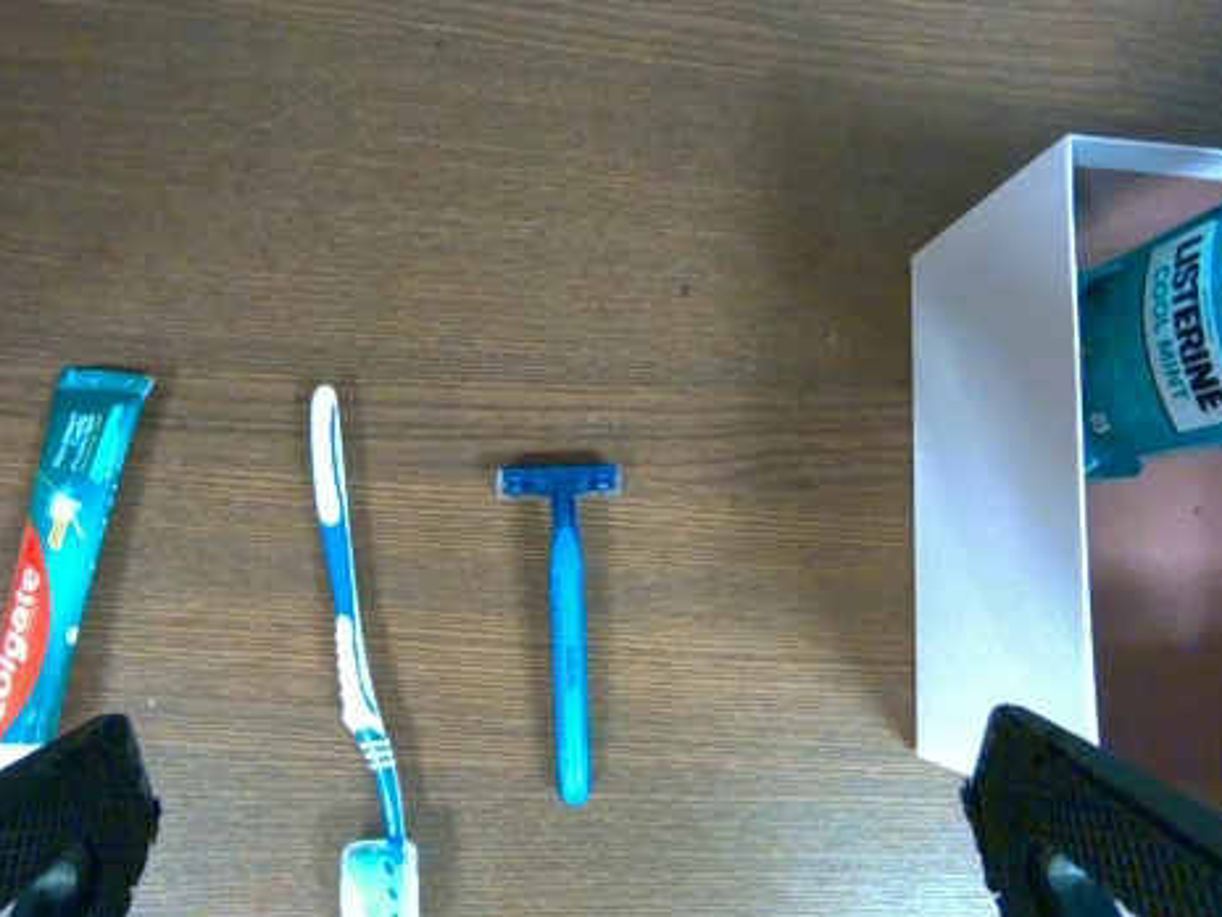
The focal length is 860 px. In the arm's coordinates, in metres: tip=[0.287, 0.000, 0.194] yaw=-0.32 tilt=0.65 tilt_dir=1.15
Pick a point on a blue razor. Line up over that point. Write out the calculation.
Blue razor: at (562, 483)
Spot straight below the gripper: (514, 667)
Error right in the image ~ 0.015 m
Error up in the image ~ 0.063 m
Image right, in the arm's axes = (cos(yaw), sin(yaw)) = (cos(-0.32), sin(-0.32)) = (0.949, -0.315)
Image up, in the arm's axes = (-sin(yaw), cos(yaw)) = (0.315, 0.949)
Move = error right * image right + error up * image up = 0.015 * (0.949, -0.315) + 0.063 * (0.315, 0.949) = (0.034, 0.055) m
New position = tip + move = (0.287, 0.000) + (0.034, 0.055) = (0.321, 0.055) m
Length of the move = sqrt(0.034**2 + 0.055**2) = 0.065 m
Lined up to begin with (within 0.02 m)? 0.065 >= 0.02, so no
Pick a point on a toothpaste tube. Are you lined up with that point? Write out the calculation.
Toothpaste tube: at (101, 396)
Spot straight below the gripper: (514, 667)
Error right in the image ~ -0.142 m
Error up in the image ~ 0.088 m
Image right, in the arm's axes = (cos(yaw), sin(yaw)) = (cos(-0.32), sin(-0.32)) = (0.949, -0.315)
Image up, in the arm's axes = (-sin(yaw), cos(yaw)) = (0.315, 0.949)
Move = error right * image right + error up * image up = -0.142 * (0.949, -0.315) + 0.088 * (0.315, 0.949) = (-0.107, 0.128) m
New position = tip + move = (0.287, 0.000) + (-0.107, 0.128) = (0.180, 0.128) m
Length of the move = sqrt((-0.107)**2 + 0.128**2) = 0.167 m
Lined up (within 0.02 m)? 0.167 >= 0.02, so no
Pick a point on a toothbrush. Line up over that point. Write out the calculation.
Toothbrush: at (383, 862)
Spot straight below the gripper: (514, 667)
Error right in the image ~ -0.040 m
Error up in the image ~ -0.061 m
Image right, in the arm's axes = (cos(yaw), sin(yaw)) = (cos(-0.32), sin(-0.32)) = (0.949, -0.315)
Image up, in the arm's axes = (-sin(yaw), cos(yaw)) = (0.315, 0.949)
Move = error right * image right + error up * image up = -0.040 * (0.949, -0.315) + (-0.061) * (0.315, 0.949) = (-0.057, -0.045) m
New position = tip + move = (0.287, 0.000) + (-0.057, -0.045) = (0.230, -0.045) m
Length of the move = sqrt((-0.057)**2 + (-0.045)**2) = 0.073 m
Lined up to begin with (within 0.02 m)? 0.073 >= 0.02, so no
